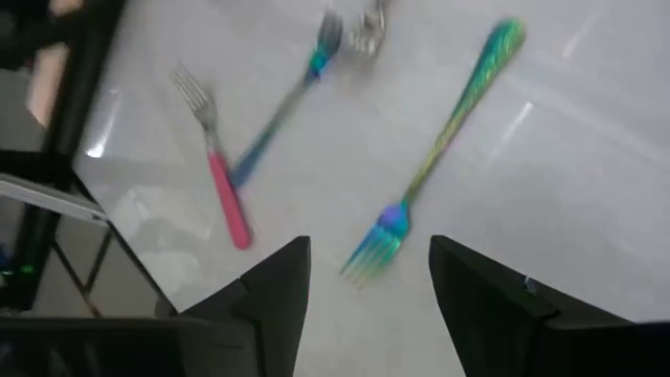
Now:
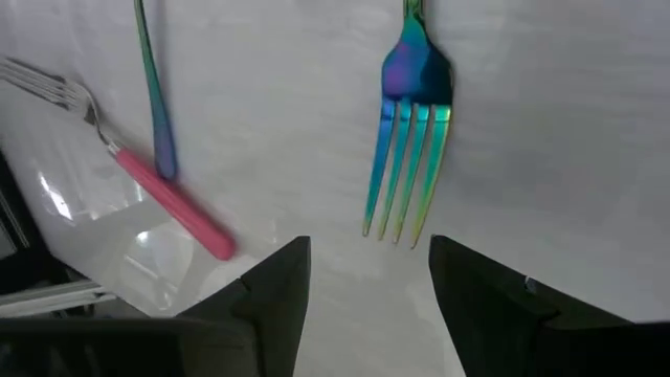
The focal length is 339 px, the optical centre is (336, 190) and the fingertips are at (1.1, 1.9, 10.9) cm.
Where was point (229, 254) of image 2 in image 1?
[245, 246]
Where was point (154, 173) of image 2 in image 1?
[226, 176]
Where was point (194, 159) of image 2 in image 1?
[257, 184]
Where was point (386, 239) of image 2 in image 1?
[350, 282]
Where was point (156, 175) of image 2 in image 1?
[226, 178]
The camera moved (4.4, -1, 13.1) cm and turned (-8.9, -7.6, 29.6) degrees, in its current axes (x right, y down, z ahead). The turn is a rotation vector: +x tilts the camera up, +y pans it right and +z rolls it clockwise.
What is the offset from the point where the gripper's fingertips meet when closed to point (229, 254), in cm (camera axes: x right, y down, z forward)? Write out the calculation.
In image 1: (245, 246)
Lens distortion: small
Without the rotation = (245, 246) rotated by (8.9, 7.6, -29.6) degrees = (316, 219)
Shift in x = 316 - 229 = 87 px
Pixels from centre = 316 - 336 = -20 px
Depth = (focal length * move right - pixels from centre * move ahead) / shift = (339 * 4.4 - (-20) * 13.1) / 87 = (1491.6 - (-262)) / 87 = 1753.6 / 87 = 20.2 cm
Right of the camera = (x - centre x) * depth / focal length = (229 - 336) * 20.2 / 339 = -6.4 cm
Down from the camera = (y - centre y) * depth / focal length = (254 - 190) * 20.2 / 339 = 3.8 cm
Offset = (right, down, depth) - fingertips = (-6.4, 3.8, 20.2) - (1.1, 1.9, 10.9) = (-7.5, 1.9, 9.3) cm
Is that point where the fingertips would close? no
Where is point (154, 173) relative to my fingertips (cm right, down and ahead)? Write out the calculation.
In image 1: (226, 176)
Lens distortion: small
Without the rotation = (226, 176) rotated by (8.9, 7.6, -29.6) degrees = (266, 170)
Shift in x = 266 - 154 = 112 px
Pixels from centre = 266 - 336 = -70 px
Depth = (focal length * move right - pixels from centre * move ahead) / shift = (339 * 4.4 - (-70) * 13.1) / 112 = (1491.6 - (-917)) / 112 = 2408.6 / 112 = 21.5 cm
Right of the camera = (x - centre x) * depth / focal length = (154 - 336) * 21.5 / 339 = -11.5 cm
Down from the camera = (y - centre y) * depth / focal length = (173 - 190) * 21.5 / 339 = -1.1 cm
Offset = (right, down, depth) - fingertips = (-11.5, -1.1, 21.5) - (1.1, 1.9, 10.9) = (-12.6, -3.0, 10.6) cm
Is that point where the fingertips would close? no
